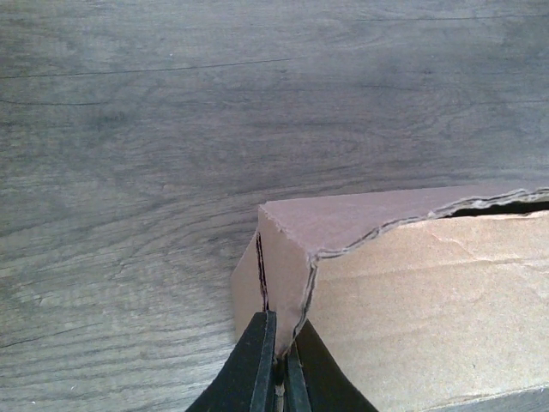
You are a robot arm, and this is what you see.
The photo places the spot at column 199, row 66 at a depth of 332 millimetres.
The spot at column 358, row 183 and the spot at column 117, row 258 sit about 225 millimetres from each other.
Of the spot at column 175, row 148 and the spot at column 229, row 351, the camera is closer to the spot at column 229, row 351.
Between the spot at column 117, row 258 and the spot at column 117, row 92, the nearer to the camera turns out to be the spot at column 117, row 258.
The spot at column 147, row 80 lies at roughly 318 millimetres from the camera.
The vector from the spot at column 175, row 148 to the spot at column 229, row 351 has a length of 180 millimetres.
